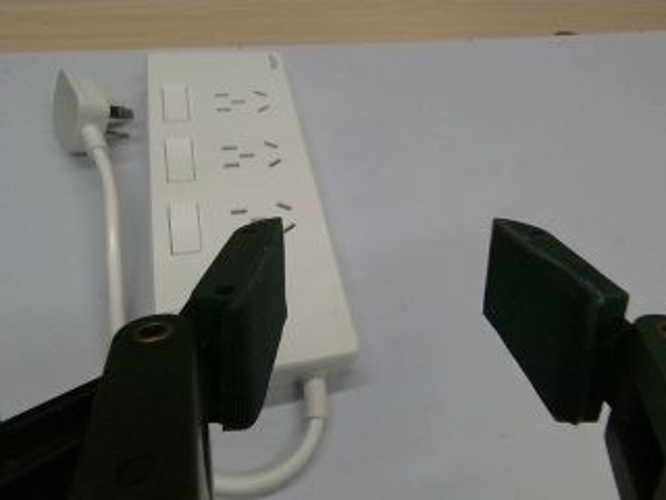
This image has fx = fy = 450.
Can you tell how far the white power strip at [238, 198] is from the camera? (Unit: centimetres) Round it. 24
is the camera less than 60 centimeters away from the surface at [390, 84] Yes.
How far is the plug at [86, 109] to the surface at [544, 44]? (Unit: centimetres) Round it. 38
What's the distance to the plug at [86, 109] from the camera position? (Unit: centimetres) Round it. 24
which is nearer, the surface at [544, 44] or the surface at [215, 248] surface at [215, 248]
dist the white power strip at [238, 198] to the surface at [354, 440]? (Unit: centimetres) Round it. 13
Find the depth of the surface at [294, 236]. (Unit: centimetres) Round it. 23
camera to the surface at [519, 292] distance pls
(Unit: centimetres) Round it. 9
